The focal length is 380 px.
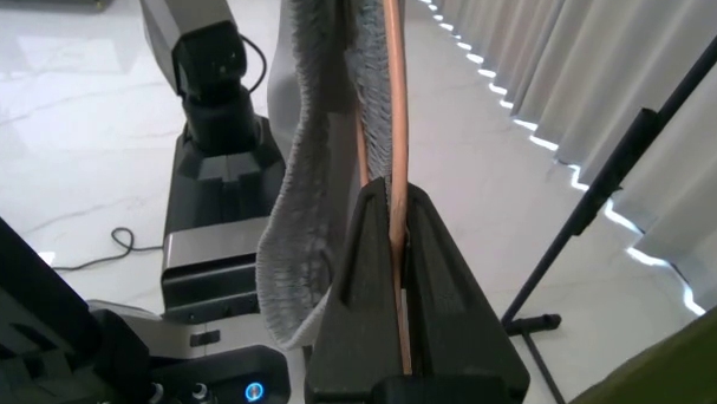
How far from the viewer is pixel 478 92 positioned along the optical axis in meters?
2.18

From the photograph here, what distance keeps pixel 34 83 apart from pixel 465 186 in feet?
7.17

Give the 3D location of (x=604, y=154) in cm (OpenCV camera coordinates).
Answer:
(100.3, -19.6, 153.7)

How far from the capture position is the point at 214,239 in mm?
429

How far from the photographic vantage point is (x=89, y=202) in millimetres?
1350

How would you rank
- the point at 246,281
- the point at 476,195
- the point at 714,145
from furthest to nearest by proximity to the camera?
the point at 476,195, the point at 714,145, the point at 246,281

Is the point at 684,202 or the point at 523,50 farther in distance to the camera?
the point at 523,50

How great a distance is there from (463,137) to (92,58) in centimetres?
206.6

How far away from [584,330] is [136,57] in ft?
8.13

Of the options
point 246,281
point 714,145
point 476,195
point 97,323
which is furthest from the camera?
point 476,195

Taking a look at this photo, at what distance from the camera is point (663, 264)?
1.35 meters

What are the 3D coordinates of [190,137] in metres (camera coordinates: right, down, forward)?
(-0.229, -0.088, 0.520)

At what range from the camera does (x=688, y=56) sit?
120.2cm

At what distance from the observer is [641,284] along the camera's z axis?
130.5cm

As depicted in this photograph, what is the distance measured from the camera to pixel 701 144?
1202 mm

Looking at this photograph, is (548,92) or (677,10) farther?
(548,92)

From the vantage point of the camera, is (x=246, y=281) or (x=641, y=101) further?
(x=641, y=101)

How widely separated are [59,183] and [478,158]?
1.71 meters

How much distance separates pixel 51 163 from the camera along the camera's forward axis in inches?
58.61

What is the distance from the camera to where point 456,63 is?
244.0cm

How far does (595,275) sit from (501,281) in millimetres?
351

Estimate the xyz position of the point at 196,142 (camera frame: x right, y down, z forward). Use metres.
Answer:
(-0.215, -0.080, 0.507)

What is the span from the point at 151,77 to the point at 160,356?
2.02 meters
